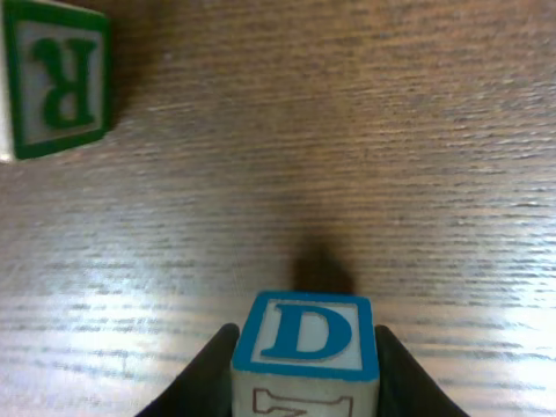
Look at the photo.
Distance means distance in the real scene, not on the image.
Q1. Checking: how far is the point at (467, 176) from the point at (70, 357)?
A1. 144 mm

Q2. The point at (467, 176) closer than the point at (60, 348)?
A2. Yes

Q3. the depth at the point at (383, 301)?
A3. 103 mm

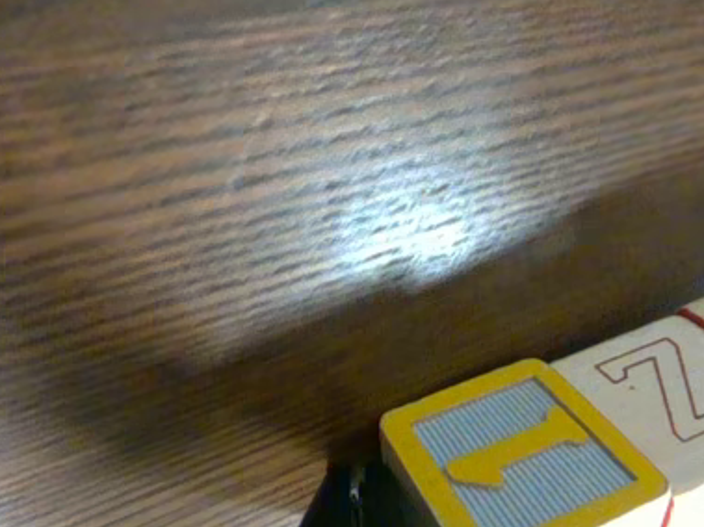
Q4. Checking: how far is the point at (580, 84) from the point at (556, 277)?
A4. 30 mm

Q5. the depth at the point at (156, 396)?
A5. 70 mm

